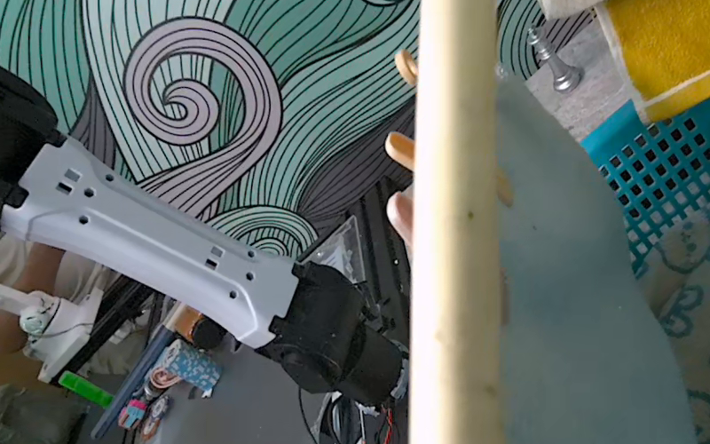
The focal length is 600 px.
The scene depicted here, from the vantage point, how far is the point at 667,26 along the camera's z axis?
34.3 centimetres

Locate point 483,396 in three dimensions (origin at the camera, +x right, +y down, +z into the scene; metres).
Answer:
(0.016, 0.019, 0.069)

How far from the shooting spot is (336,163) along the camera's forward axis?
79.7cm

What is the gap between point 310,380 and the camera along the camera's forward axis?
1.665ft

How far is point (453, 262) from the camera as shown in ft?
0.243

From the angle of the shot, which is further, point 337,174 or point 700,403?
point 337,174

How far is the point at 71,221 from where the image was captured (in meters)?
0.439

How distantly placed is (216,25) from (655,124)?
48.5 cm

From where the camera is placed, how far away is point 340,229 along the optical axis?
81.2 cm

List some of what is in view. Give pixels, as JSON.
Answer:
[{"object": "cream hanger", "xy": [454, 280]}]

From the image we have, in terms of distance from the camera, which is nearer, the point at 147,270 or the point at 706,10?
the point at 706,10

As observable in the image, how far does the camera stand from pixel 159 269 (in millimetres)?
462

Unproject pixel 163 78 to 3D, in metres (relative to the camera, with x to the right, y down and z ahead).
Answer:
(-0.206, -0.148, 0.721)

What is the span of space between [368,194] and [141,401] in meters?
0.471

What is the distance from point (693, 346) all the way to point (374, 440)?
0.972ft

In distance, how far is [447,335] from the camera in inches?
2.80

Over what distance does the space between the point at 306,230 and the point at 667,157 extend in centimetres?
53.3

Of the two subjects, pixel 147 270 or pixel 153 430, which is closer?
pixel 147 270
